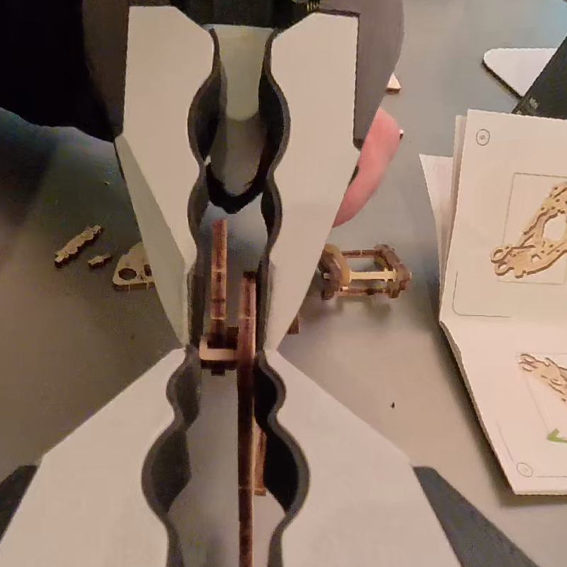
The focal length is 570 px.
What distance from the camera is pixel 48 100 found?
0.968 ft

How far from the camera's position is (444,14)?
59.5 cm

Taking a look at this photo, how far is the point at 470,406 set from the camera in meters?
0.24

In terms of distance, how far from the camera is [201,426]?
20.7 centimetres

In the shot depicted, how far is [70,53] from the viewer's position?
279 millimetres

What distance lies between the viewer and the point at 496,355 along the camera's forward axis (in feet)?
0.83

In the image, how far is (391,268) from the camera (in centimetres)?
27.3

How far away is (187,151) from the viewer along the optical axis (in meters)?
0.17
